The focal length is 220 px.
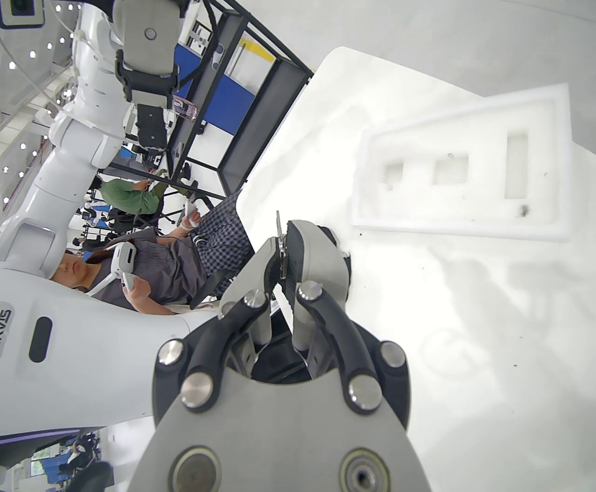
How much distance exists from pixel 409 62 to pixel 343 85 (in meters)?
0.859

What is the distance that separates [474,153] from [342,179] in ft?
0.850

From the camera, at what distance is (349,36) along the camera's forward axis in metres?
1.394

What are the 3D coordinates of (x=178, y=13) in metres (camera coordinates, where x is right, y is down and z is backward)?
(-0.089, -0.172, -0.157)

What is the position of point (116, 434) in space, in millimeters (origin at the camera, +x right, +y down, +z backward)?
(-2683, 3021, -3029)

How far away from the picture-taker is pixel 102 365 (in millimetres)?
356

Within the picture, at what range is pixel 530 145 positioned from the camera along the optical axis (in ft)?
0.893

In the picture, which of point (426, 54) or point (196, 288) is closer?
point (196, 288)

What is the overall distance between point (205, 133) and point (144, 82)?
3.072m

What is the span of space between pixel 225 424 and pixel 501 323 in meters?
0.400

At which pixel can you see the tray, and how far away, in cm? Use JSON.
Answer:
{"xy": [465, 228], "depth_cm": 31.2}

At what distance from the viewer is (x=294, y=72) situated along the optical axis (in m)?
1.052

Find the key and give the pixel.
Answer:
[278,223]

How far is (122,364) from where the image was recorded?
14.98 inches

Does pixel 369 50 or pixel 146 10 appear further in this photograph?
pixel 369 50

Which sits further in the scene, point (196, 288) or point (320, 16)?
point (320, 16)

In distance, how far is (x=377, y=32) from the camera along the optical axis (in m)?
1.237

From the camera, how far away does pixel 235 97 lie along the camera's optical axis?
175.3 centimetres

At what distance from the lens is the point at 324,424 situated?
0.174 ft
